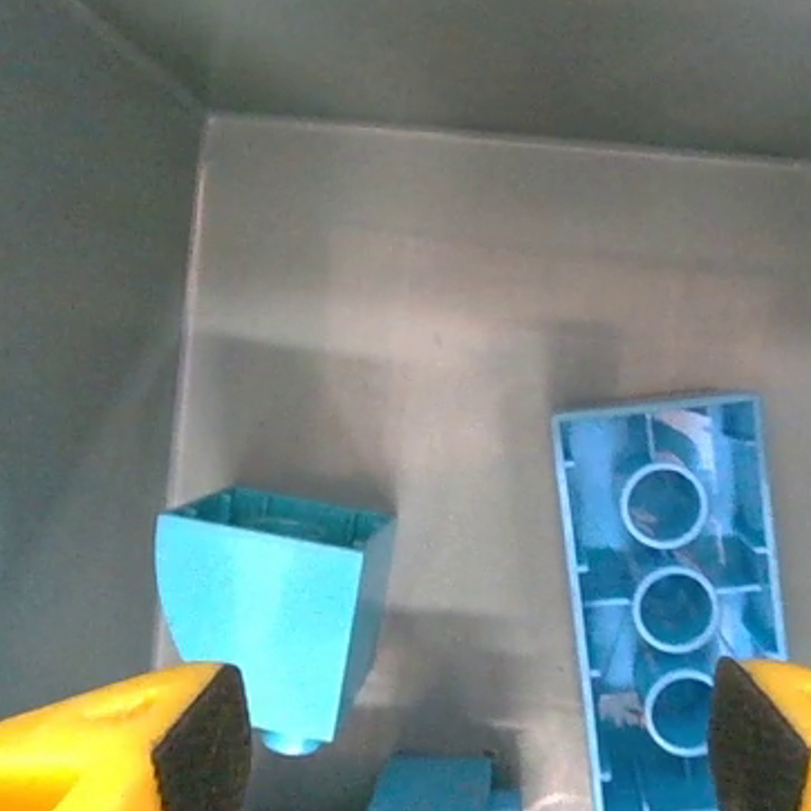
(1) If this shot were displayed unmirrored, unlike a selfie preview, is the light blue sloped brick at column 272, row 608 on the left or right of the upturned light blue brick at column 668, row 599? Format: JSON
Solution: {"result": "left"}
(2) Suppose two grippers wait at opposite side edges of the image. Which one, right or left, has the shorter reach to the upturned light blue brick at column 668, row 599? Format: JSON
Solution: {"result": "right"}
